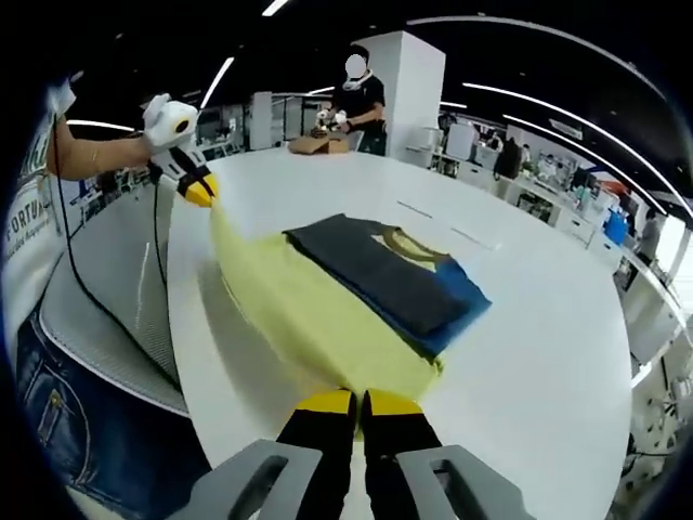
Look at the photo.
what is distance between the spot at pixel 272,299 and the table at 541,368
31.6 cm

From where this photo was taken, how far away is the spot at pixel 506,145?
152.8 cm

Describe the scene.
Two grippers with yellow tips are holding the edge of a yellow, dark grey and blue garment on a large white table. Another person stands at the far side of the table near a cardboard box. Behind them is a busy room with counters, equipment and long ceiling lights.

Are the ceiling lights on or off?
The ceiling lights are on.

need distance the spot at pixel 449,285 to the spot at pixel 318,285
18.5 cm

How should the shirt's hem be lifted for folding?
Grip both corners, keeping it taut.

